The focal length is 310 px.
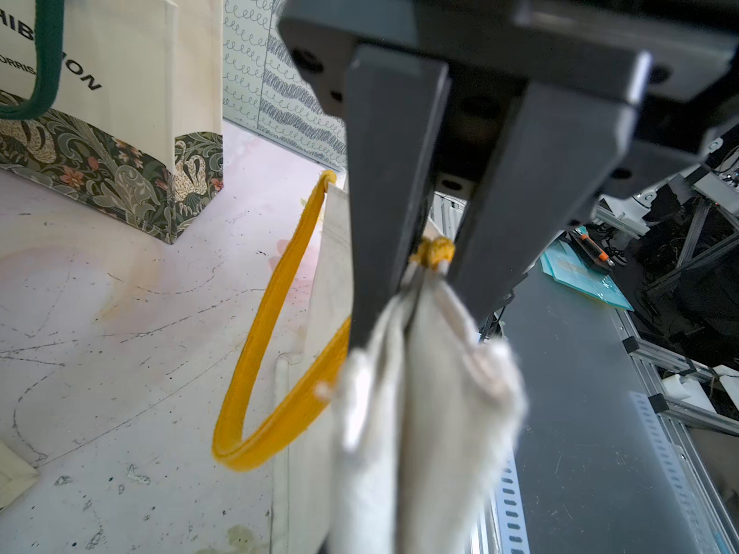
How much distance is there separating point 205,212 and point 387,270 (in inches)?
18.00

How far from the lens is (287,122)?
2.126ft

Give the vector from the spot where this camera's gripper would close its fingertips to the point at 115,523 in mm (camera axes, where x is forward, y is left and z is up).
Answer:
(160, 203, -132)

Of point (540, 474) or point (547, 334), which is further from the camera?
point (547, 334)

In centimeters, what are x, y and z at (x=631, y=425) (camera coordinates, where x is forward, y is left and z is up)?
(54.7, -47.5, -25.2)

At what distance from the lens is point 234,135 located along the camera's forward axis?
0.561 metres

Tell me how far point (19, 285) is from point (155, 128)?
0.194 meters

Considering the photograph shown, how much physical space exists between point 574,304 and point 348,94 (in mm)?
791

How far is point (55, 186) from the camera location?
14.79 inches

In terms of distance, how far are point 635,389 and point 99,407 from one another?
84.6 centimetres

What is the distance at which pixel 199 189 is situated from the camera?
413mm

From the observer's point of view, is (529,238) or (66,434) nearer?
(529,238)

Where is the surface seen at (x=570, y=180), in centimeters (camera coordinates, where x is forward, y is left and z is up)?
(5.4, -3.6, 1.6)

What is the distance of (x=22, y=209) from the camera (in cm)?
35.7

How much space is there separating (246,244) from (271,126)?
0.335 metres

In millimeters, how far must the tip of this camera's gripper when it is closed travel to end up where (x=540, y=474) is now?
449

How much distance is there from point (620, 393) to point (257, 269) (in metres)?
0.690

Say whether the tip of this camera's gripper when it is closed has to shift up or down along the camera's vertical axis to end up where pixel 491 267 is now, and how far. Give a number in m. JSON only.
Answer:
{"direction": "up", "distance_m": 0.050}

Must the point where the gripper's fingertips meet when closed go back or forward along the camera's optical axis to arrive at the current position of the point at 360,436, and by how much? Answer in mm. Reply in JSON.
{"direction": "back", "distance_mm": 36}

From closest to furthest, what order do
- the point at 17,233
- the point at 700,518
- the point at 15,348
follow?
the point at 15,348
the point at 17,233
the point at 700,518

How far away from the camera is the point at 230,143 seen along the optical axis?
1.787 feet

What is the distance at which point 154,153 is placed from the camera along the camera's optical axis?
338 millimetres

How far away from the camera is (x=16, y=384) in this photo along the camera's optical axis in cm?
27.9

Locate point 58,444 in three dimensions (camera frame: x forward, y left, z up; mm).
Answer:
(269, 253, -128)

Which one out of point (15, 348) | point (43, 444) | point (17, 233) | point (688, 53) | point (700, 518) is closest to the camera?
point (688, 53)

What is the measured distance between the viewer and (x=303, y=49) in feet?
0.226

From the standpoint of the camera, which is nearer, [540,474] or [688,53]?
[688,53]
